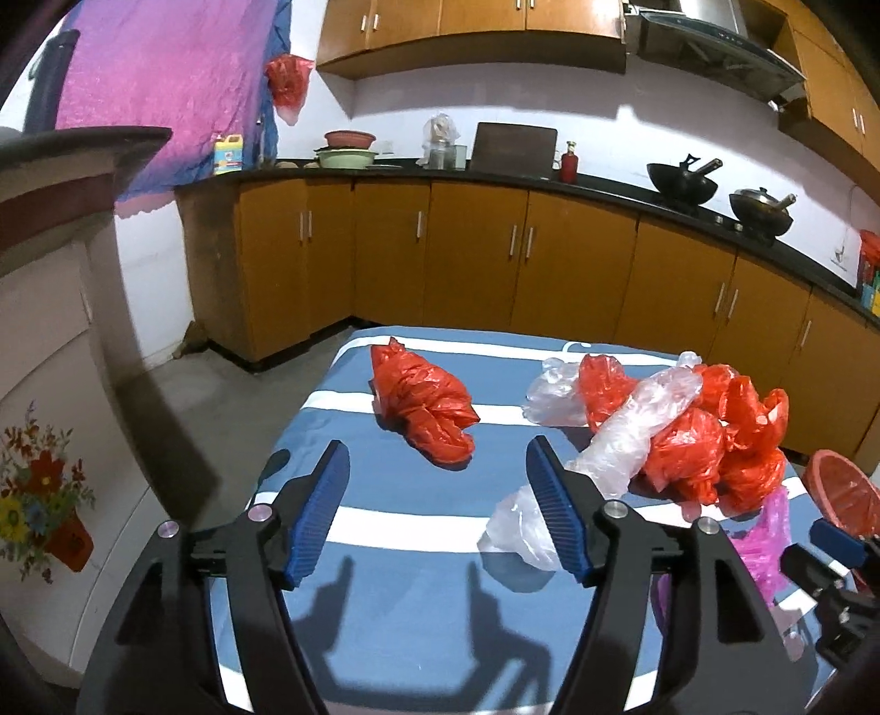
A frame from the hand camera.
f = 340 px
the lone crumpled red bag length estimate: 0.106 m
Euclidean the lone crumpled red bag @ (x=421, y=404)–the striped tablecloth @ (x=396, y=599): 0.146 m
the lone crumpled red bag/the striped tablecloth farther from lens: the lone crumpled red bag
